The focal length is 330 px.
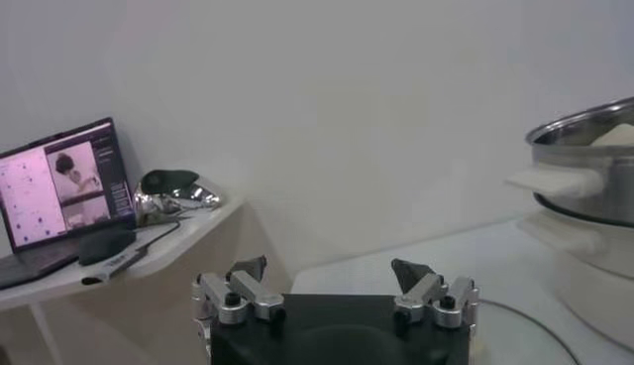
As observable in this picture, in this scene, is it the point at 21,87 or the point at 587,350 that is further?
the point at 21,87

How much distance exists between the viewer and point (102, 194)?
71.5 centimetres

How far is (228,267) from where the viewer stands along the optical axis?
0.777 meters

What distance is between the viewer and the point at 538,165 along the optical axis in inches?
13.90

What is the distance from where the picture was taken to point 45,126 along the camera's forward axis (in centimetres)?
75.2

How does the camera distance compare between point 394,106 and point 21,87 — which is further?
point 21,87

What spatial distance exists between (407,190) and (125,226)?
605 millimetres

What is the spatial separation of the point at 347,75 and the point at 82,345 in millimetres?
970

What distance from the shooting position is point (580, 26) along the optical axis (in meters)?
0.595

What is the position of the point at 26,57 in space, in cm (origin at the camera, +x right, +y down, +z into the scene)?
(-65.4, -28.3, 72.2)

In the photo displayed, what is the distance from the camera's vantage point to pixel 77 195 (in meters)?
0.725

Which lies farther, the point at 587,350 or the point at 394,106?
the point at 394,106

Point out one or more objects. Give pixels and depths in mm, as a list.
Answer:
- laptop (59, 189): 732 mm

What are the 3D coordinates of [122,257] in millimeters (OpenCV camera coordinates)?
(-268, 100, 442)

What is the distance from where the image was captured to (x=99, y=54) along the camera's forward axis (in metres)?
0.702

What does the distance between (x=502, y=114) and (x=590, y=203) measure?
0.392 meters

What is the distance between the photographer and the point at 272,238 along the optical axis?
75.1 cm

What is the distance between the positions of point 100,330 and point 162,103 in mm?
624
